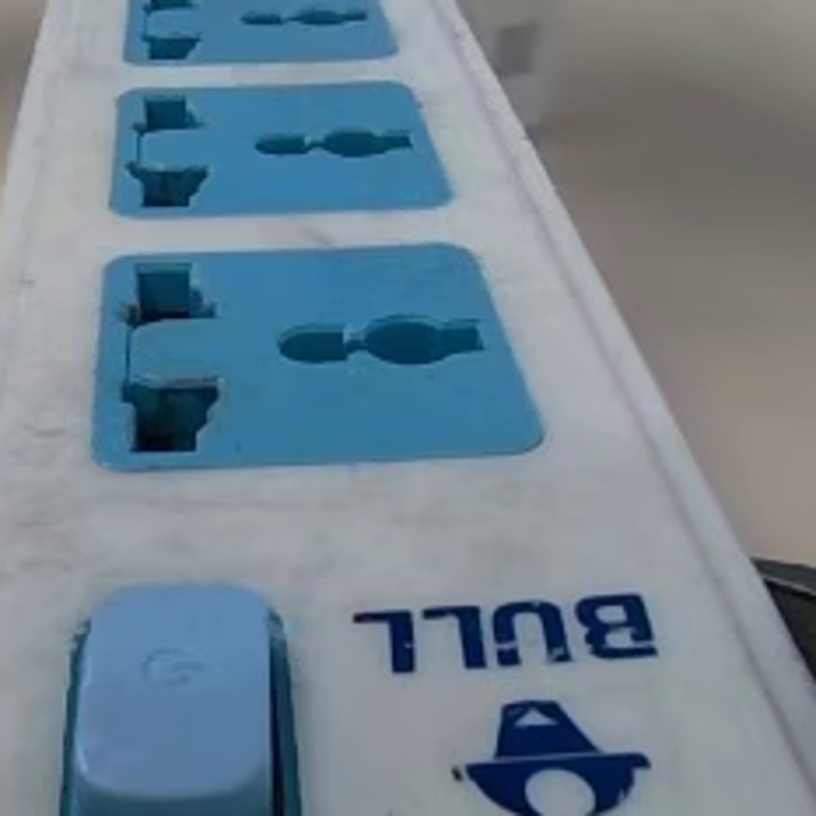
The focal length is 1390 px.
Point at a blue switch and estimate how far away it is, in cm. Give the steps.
Location: (169, 719)
Edges: (68, 724), (288, 724)
Size in the image = 288 - 68 = 220 px
Actual size ≈ 1.1 cm
Depth = focal length · actual size / size in the image = 1390 · 1.1 / 220 = 7.0 cm
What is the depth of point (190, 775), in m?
0.066
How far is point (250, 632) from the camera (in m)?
0.074
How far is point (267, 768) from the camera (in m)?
0.067
